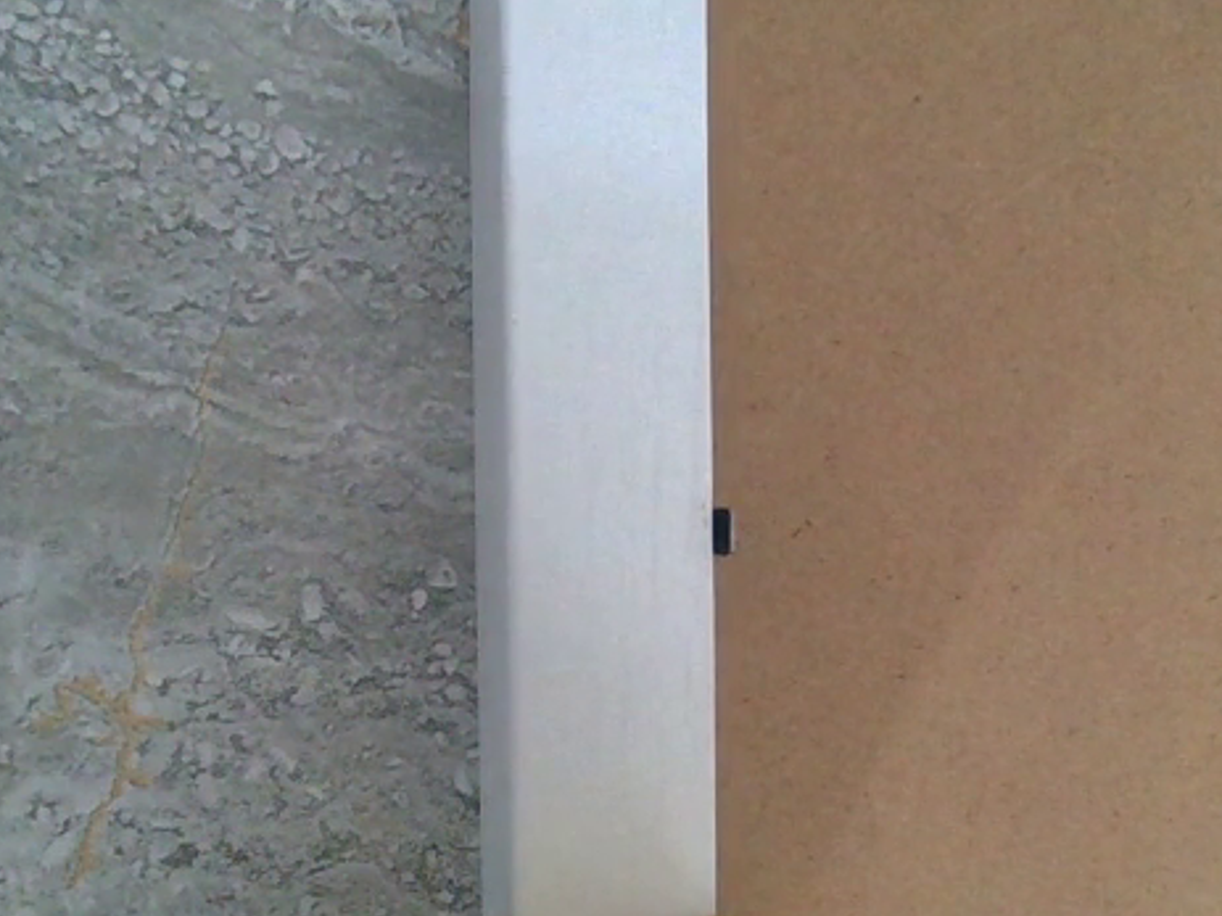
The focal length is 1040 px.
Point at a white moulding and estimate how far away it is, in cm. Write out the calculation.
Position in the image: (589, 146)
Opposite edges: (481, 610), (710, 607)
Size in pixels = √((710 − 481)² + (610 − 607)²) = 229 px
Real size ≈ 2.0 cm
Depth = focal length × real size ÷ size in pixels = 1040 × 2.0 ÷ 229 = 9.1 cm
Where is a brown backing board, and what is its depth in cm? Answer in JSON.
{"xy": [1070, 241], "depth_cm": 12.5}
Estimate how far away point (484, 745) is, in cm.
9.3
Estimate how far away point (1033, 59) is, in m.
0.124
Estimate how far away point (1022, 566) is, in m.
0.125
